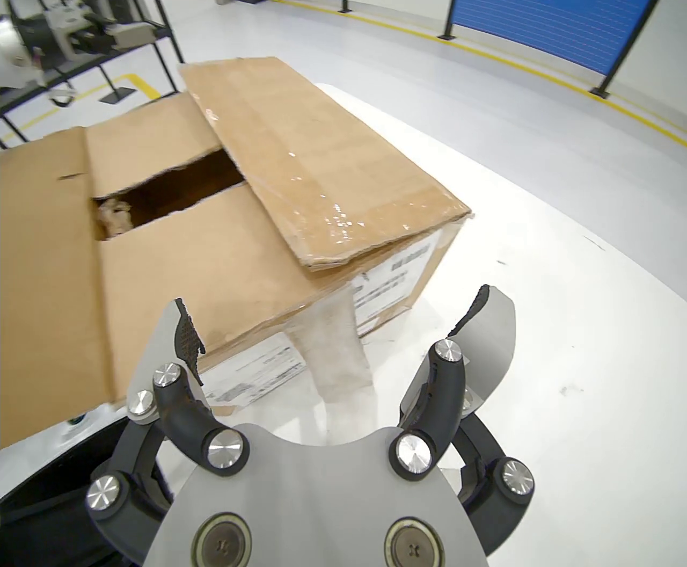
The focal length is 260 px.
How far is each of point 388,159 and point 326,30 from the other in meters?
3.361

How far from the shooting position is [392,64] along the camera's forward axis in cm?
204.6

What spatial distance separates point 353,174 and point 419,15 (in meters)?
3.415

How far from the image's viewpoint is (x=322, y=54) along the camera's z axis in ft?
7.377

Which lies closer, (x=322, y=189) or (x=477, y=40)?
(x=322, y=189)

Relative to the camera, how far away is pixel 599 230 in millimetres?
1129

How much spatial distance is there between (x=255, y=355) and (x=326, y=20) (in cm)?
376.2

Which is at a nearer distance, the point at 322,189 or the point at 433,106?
the point at 322,189

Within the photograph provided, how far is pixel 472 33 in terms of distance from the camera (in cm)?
212.2

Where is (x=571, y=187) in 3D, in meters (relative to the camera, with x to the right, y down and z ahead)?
(1.306, -0.465, 1.269)

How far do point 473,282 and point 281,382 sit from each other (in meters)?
0.256

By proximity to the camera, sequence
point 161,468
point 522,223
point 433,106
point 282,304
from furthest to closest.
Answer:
point 433,106
point 522,223
point 161,468
point 282,304

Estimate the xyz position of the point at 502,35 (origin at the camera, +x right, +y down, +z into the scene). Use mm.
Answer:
(1483, -2013, 1954)

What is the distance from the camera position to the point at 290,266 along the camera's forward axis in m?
0.174

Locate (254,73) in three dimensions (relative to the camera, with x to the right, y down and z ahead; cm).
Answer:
(-8.2, -22.6, 28.4)

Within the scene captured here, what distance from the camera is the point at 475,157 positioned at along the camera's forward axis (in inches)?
56.35

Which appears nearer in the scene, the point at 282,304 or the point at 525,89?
the point at 282,304

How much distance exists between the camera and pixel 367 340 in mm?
290

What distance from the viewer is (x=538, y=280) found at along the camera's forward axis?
0.313m

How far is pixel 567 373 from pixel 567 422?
50 mm

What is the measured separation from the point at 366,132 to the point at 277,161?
3.32 inches

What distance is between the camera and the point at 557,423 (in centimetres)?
23.5

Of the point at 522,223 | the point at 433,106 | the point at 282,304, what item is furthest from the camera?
the point at 433,106
